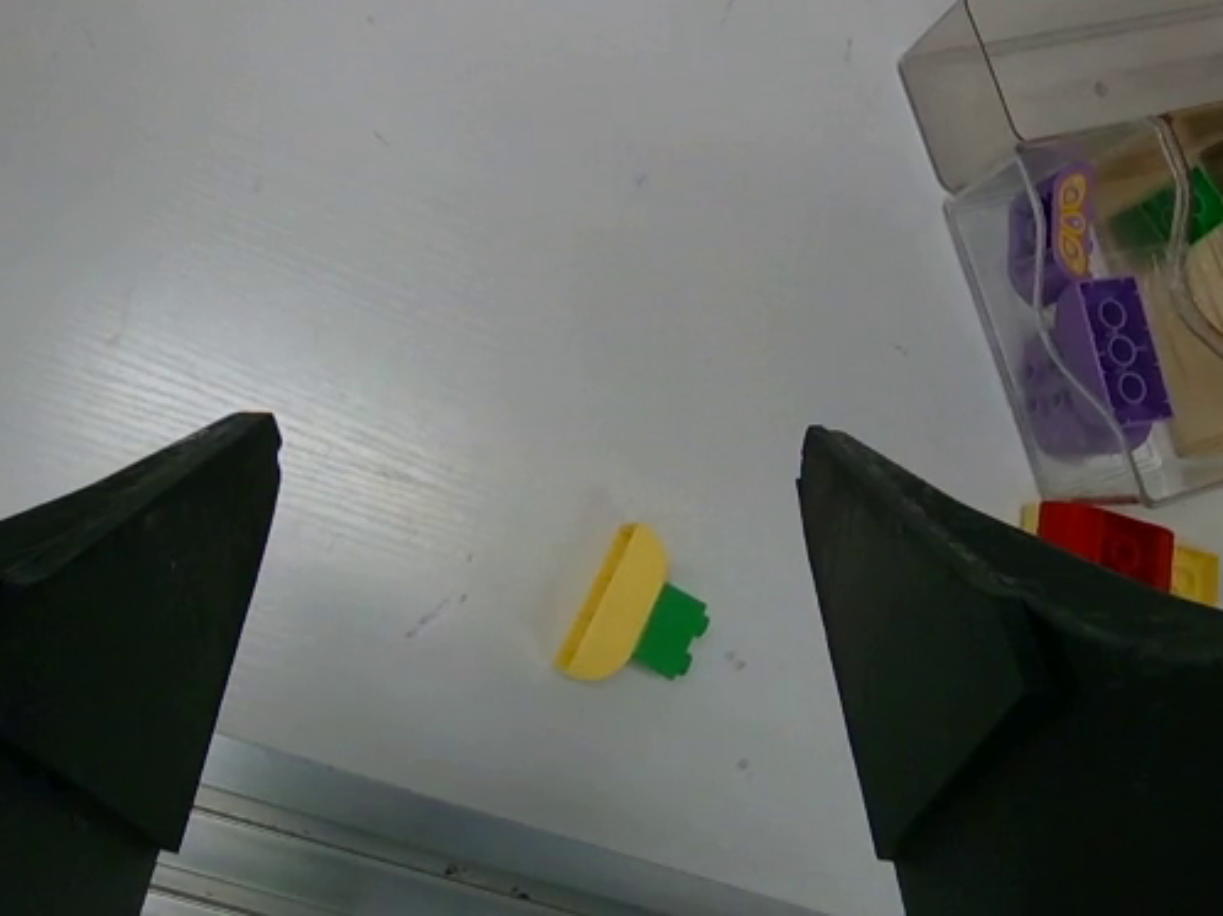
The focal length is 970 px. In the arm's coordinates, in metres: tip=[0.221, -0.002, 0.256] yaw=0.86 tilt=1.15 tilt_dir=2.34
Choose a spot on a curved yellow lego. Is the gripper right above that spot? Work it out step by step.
Curved yellow lego: at (602, 639)
Going straight down, the gripper lands at: (427, 530)
Gap right in the picture ≈ 0.065 m
Gap up in the picture ≈ -0.040 m
Picture right, in the arm's axes = (cos(yaw), sin(yaw)) = (cos(0.86), sin(0.86)) = (0.652, 0.758)
Picture up, in the arm's axes = (-sin(yaw), cos(yaw)) = (-0.758, 0.652)
Move = gap right * picture right + gap up * picture up = 0.065 * (0.652, 0.758) + (-0.040) * (-0.758, 0.652) = (0.073, 0.023) m
Target = tip + move = (0.221, -0.002) + (0.073, 0.023) = (0.294, 0.021) m
Distance to move = sqrt(0.073^2 + 0.023^2) = 0.077 m
Lined up (within 0.02 m)? 0.077 >= 0.02, so no
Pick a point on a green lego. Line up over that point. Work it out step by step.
Green lego: at (679, 620)
Going straight down, the gripper lands at: (427, 530)
Gap right in the picture ≈ 0.095 m
Gap up in the picture ≈ -0.033 m
Picture right, in the arm's axes = (cos(yaw), sin(yaw)) = (cos(0.86), sin(0.86)) = (0.652, 0.758)
Picture up, in the arm's axes = (-sin(yaw), cos(yaw)) = (-0.758, 0.652)
Move = gap right * picture right + gap up * picture up = 0.095 * (0.652, 0.758) + (-0.033) * (-0.758, 0.652) = (0.087, 0.050) m
Target = tip + move = (0.221, -0.002) + (0.087, 0.050) = (0.308, 0.048) m
Distance to move = sqrt(0.087^2 + 0.050^2) = 0.100 m
Lined up before moving (within 0.02 m)? 0.100 >= 0.02, so no
